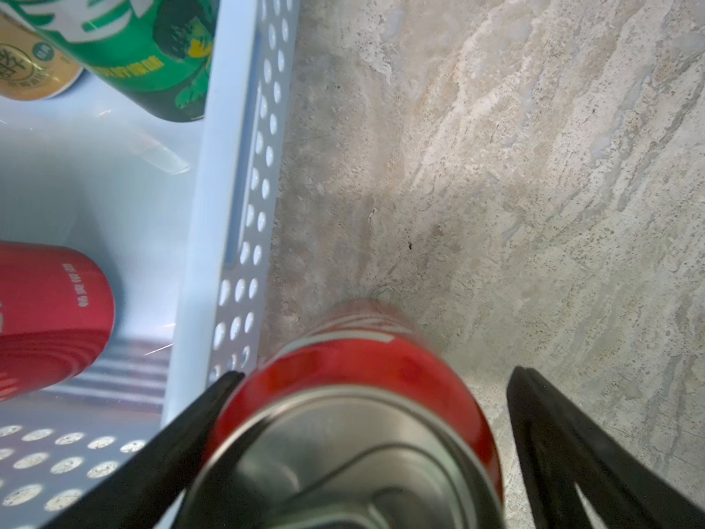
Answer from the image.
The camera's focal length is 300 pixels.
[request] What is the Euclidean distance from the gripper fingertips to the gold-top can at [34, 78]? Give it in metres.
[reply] About 0.24 metres straight-line.
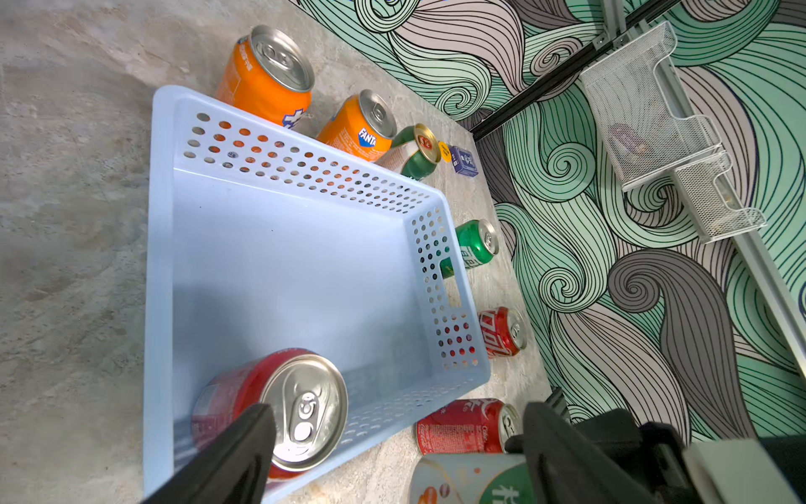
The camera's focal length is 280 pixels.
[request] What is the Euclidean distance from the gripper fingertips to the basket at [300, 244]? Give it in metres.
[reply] About 0.25 metres straight-line.
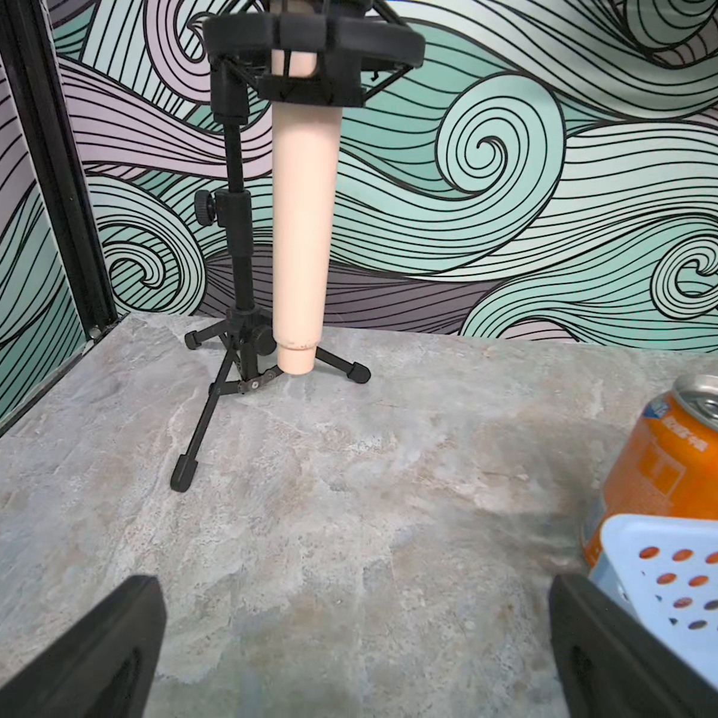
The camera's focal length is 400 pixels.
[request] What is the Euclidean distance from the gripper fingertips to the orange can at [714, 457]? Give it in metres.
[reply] About 0.18 metres straight-line.
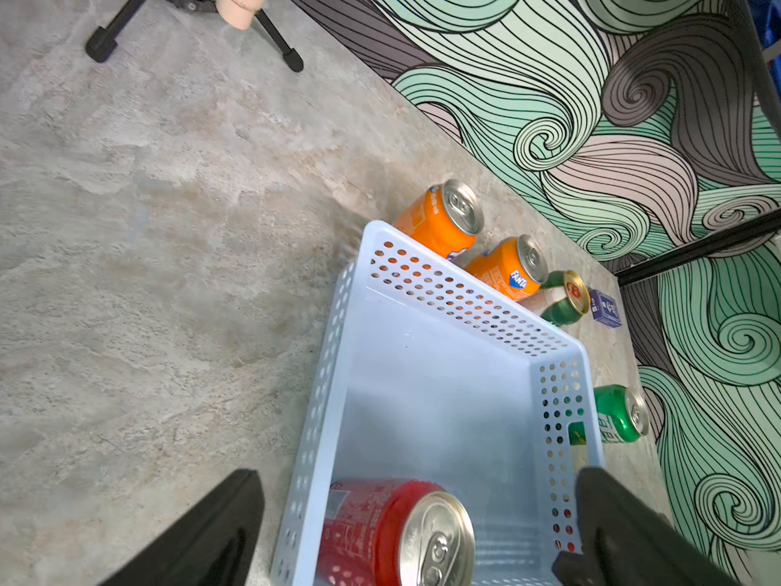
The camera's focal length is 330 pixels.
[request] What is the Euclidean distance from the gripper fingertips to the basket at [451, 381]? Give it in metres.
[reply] About 0.28 metres straight-line.
